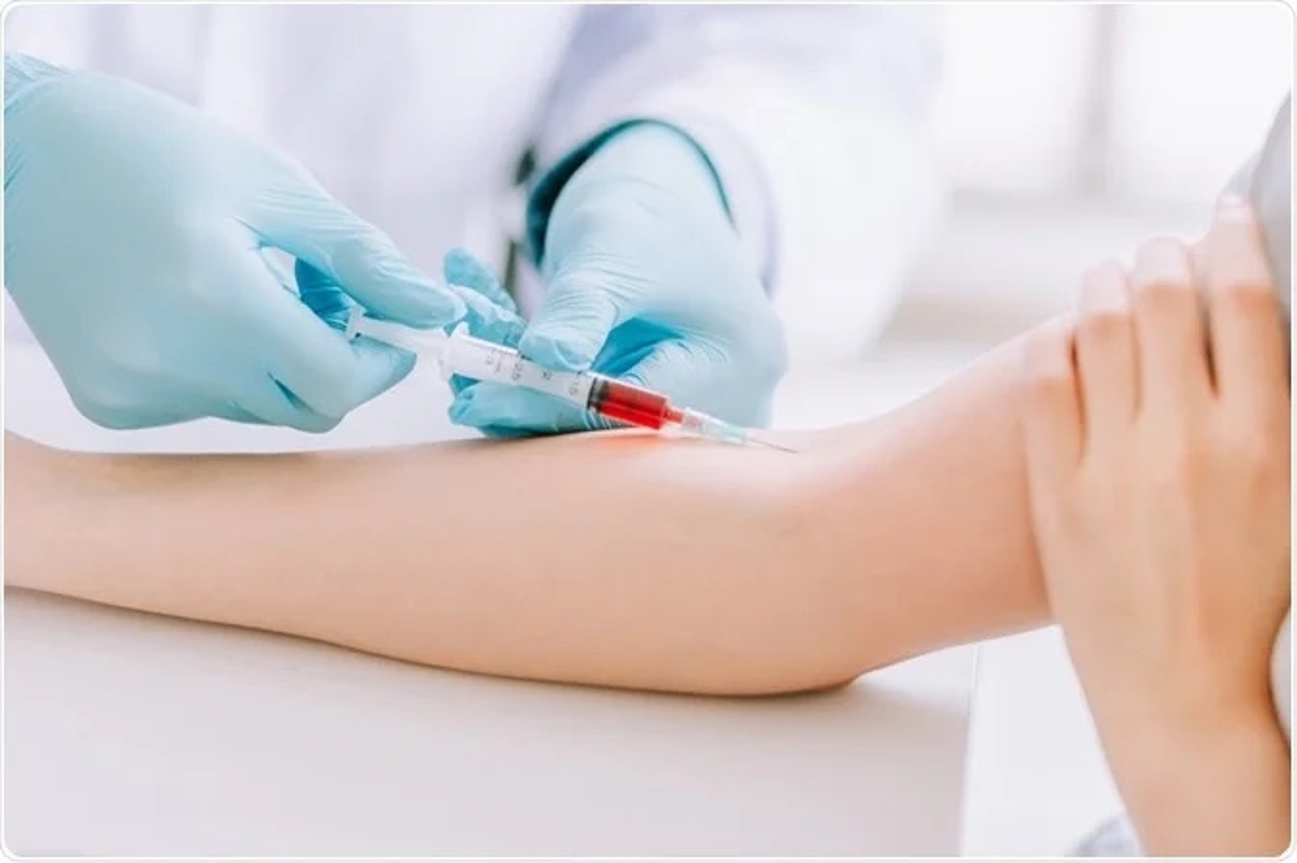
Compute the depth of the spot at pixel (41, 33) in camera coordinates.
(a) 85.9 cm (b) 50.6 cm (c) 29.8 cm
a
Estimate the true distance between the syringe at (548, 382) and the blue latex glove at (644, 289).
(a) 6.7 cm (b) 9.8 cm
a
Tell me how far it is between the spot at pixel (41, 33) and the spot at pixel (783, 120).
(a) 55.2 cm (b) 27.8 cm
b
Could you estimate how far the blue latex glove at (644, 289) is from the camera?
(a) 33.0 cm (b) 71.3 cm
b
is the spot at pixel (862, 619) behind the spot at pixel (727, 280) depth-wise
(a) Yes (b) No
b
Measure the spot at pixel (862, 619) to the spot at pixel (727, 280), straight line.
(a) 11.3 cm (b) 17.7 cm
b
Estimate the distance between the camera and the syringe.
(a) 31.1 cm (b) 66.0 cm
b
